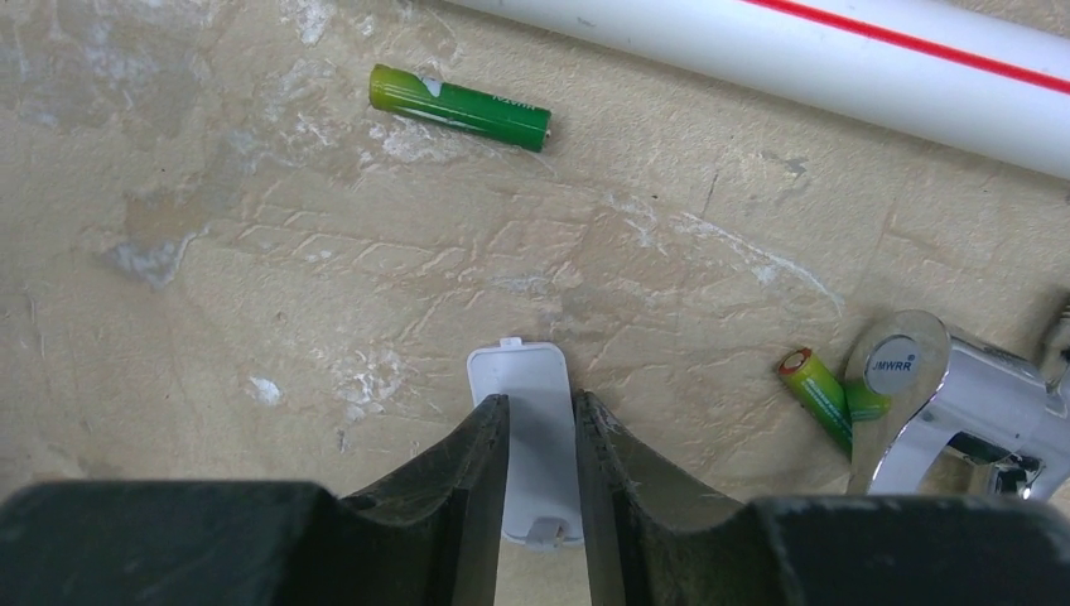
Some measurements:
- Estimate the distance from the camera to the battery at <410, 95>.
a: 30 centimeters b: 13 centimeters c: 8 centimeters d: 19 centimeters
- b
- wondering how long the battery at <410, 95> is
a: 3 centimeters b: 4 centimeters c: 6 centimeters
- b
